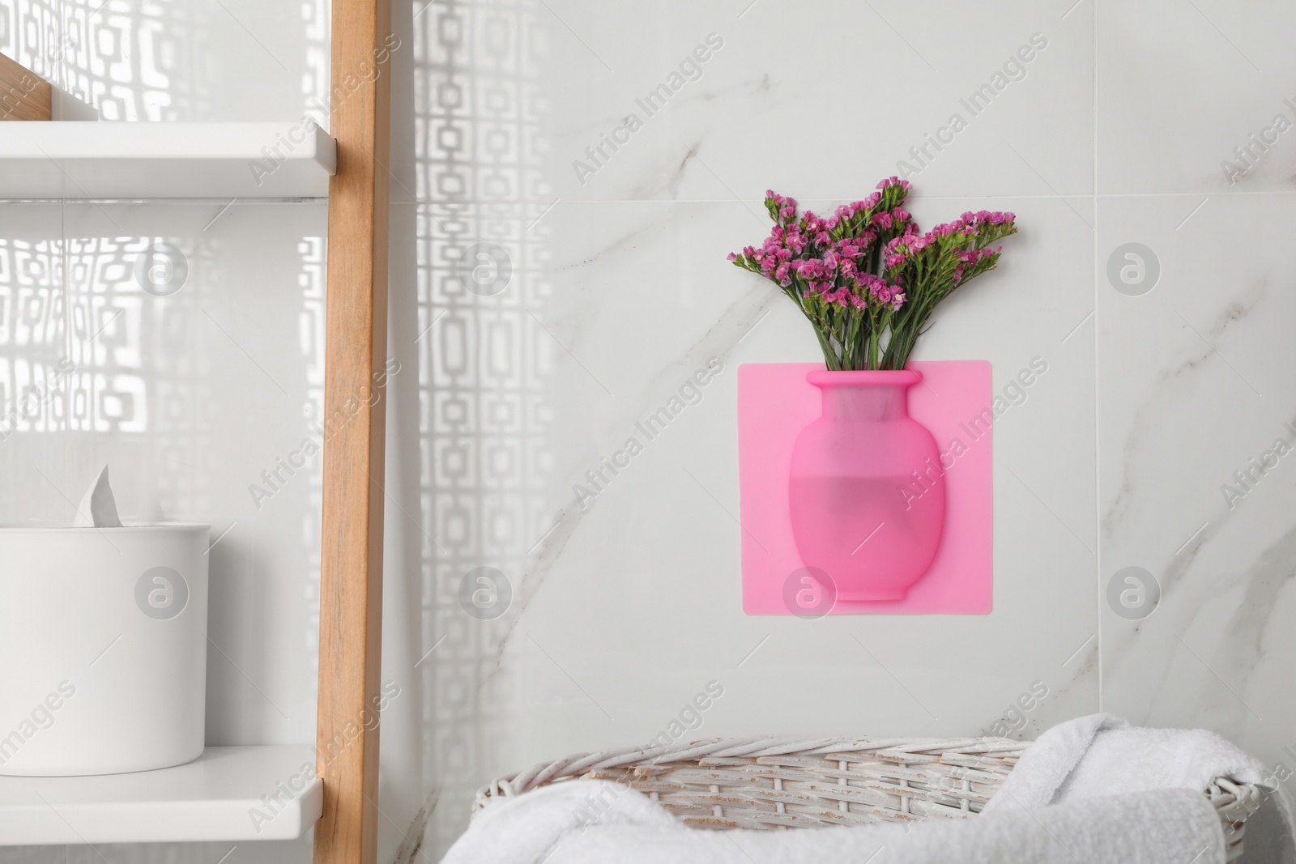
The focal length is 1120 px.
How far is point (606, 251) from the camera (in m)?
0.661
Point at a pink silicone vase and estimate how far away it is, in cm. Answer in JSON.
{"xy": [866, 486], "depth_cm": 64.6}
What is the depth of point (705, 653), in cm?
65.7
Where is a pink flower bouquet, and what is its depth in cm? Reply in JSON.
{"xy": [871, 271], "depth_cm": 65.6}
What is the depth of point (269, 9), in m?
0.656
